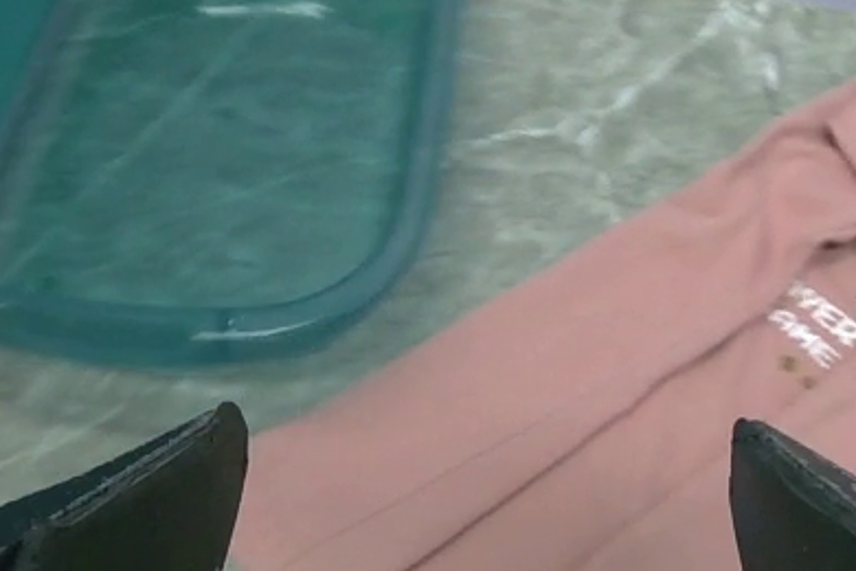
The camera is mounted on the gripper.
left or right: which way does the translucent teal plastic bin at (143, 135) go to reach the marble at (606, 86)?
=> Right
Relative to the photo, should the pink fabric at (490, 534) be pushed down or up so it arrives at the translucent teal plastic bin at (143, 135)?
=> Up
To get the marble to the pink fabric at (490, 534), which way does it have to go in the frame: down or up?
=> Down
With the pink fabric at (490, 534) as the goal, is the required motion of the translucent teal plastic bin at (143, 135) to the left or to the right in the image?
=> Right
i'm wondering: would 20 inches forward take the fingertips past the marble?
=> Yes
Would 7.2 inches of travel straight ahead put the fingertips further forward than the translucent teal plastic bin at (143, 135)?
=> No
